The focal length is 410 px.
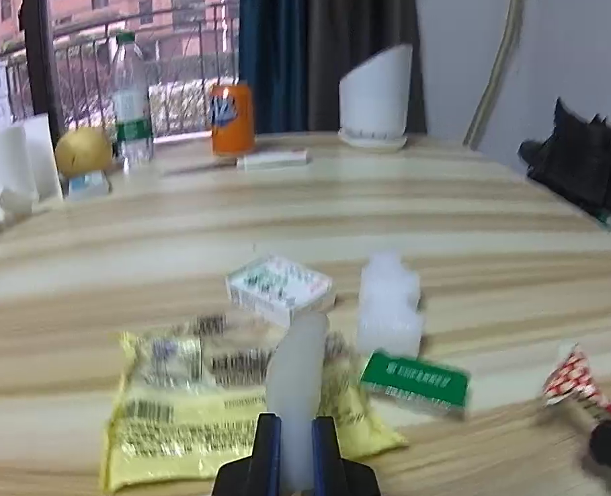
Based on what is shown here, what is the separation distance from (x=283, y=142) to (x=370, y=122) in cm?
15.6

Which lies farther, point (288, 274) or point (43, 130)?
point (43, 130)

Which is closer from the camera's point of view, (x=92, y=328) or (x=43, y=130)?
(x=92, y=328)

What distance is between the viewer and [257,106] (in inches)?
51.50

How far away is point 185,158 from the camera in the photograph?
0.615 meters

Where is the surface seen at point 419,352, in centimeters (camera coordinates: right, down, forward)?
(6.2, 5.5, 21.4)

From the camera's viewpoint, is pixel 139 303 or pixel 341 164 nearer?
pixel 139 303

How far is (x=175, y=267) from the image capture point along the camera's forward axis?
0.302 meters

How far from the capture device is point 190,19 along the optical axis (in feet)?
6.998

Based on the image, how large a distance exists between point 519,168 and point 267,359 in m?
1.670

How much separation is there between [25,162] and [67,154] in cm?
7.0

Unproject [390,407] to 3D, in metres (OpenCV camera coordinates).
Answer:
(0.040, 0.072, 0.178)

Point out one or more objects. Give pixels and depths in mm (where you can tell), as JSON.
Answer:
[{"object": "green-topped packet", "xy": [417, 384], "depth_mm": 171}, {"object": "tissue box", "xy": [27, 165], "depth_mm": 450}, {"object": "wooden table", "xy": [497, 219], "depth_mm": 402}, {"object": "water bottle", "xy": [131, 111]}, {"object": "white foam block", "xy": [390, 300], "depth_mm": 223}, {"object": "yellow plastic bag", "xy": [175, 407], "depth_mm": 172}]

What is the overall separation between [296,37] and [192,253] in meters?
1.071

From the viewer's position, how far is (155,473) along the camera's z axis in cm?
13.7

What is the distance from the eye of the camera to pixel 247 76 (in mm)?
1258

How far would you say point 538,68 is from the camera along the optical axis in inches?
51.57

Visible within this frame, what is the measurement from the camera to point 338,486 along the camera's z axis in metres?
0.080
